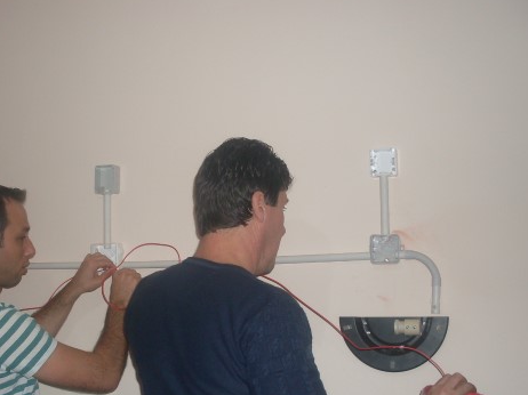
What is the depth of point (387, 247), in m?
2.209
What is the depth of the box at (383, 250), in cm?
223.0
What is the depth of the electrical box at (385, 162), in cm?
225.5
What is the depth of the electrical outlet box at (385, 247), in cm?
223.0
